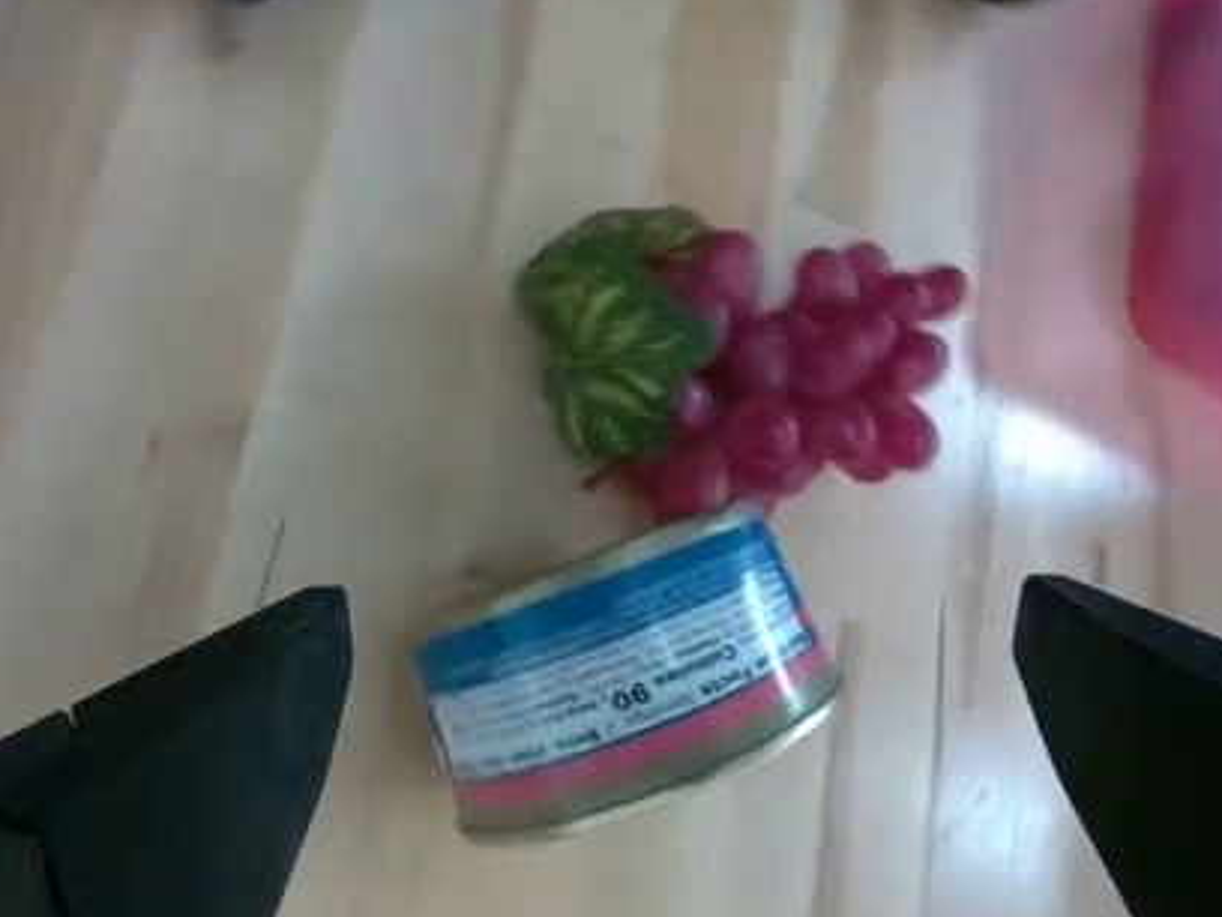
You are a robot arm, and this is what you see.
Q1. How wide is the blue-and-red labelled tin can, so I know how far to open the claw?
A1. My estimate is 4.1cm.

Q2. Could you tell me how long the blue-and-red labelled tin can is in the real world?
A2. It comes to about 7.1cm.

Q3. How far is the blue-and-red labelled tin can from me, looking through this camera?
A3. It's roughly 16.4cm from the lens.

